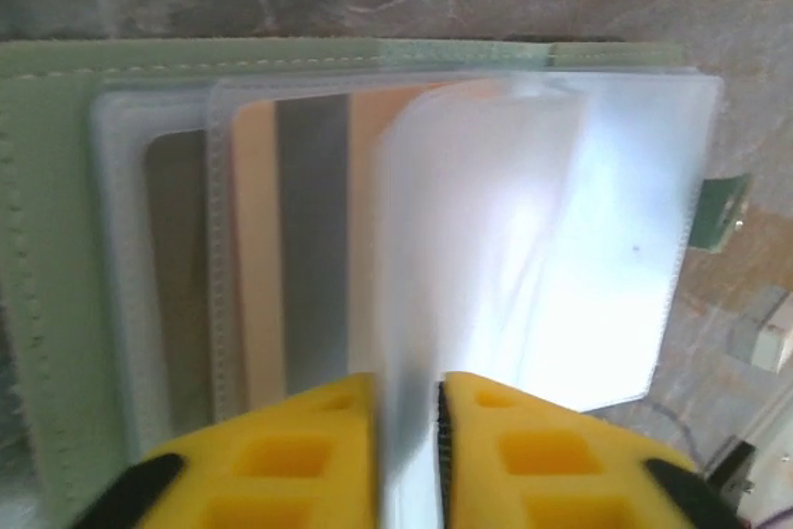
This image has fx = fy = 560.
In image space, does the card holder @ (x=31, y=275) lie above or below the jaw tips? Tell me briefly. The card holder @ (x=31, y=275) appears above the jaw tips in the picture.
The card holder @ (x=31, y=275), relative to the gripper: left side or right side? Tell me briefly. The card holder? left.
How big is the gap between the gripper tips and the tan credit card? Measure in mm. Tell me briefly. It measures 38mm.
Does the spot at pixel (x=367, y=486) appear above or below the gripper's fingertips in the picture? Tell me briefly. The spot at pixel (x=367, y=486) appears below the gripper's fingertips in the picture.
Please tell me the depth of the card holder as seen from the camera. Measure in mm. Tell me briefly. Close to 73mm.
